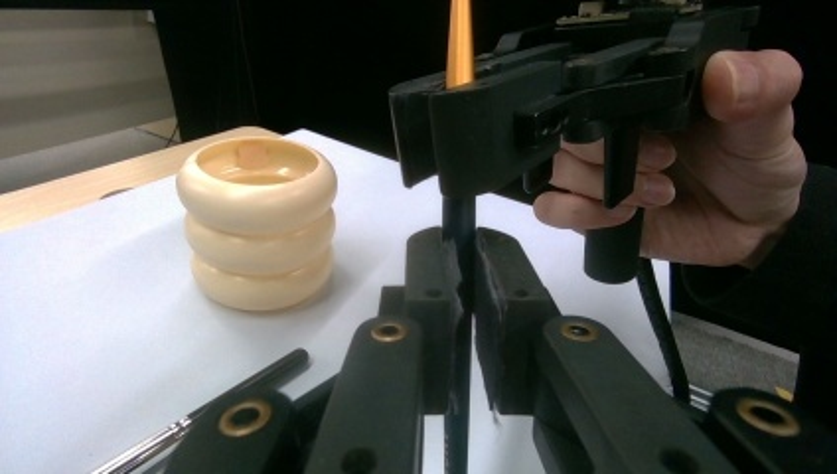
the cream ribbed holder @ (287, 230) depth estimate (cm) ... 27
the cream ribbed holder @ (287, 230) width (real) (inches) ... 4
